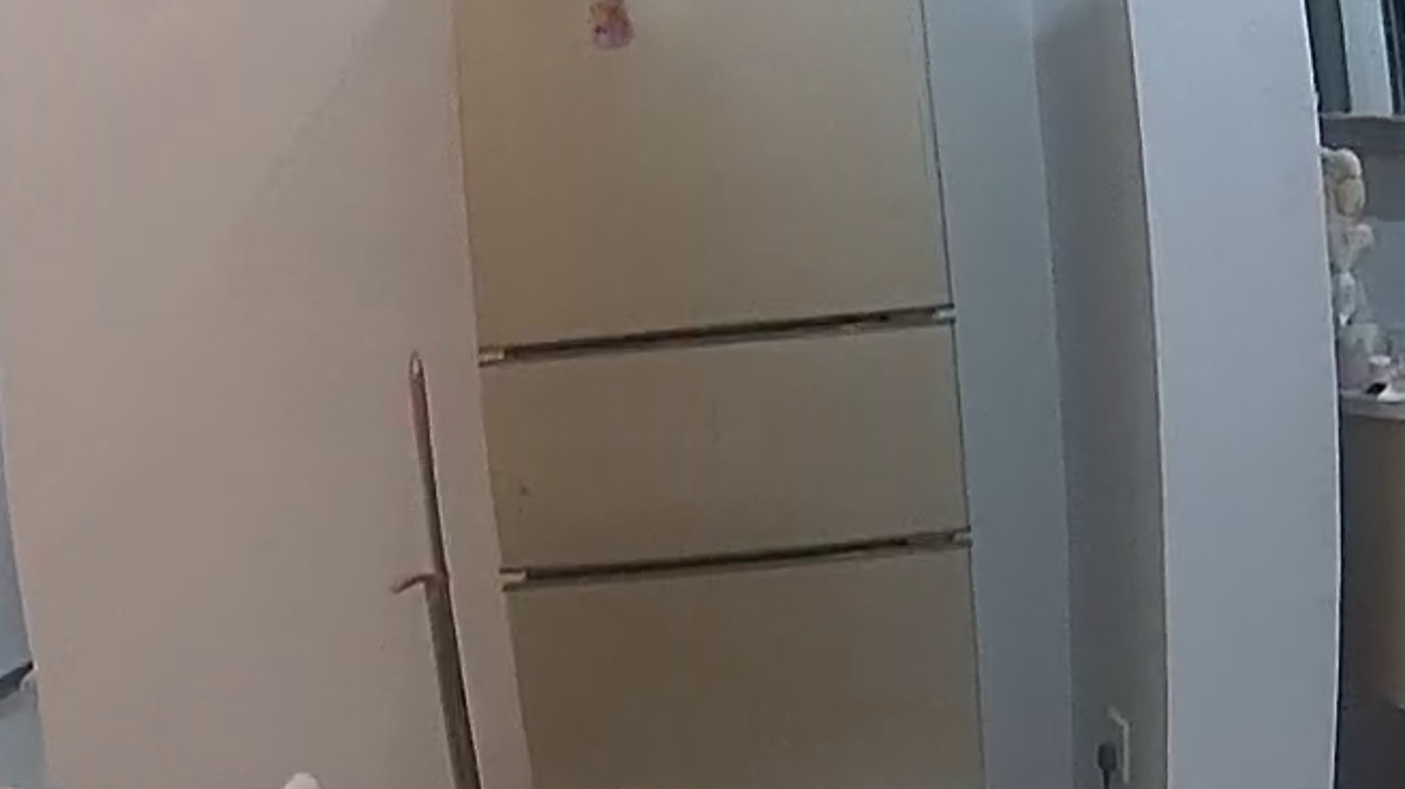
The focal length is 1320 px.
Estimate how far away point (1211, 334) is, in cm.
150.7
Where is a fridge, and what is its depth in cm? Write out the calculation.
Location: (717, 351)
Edge pixels: (472, 252), (939, 214)
Size in the image = sqrt((939 - 472)**2 + (252 - 214)**2) = 469 px
Real size ~ 51.1 cm
Distance = focal length * real size / size in the image = 1320 * 51.1 / 469 = 143.8 cm
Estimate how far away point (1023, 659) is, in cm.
197.1
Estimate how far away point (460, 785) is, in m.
1.721
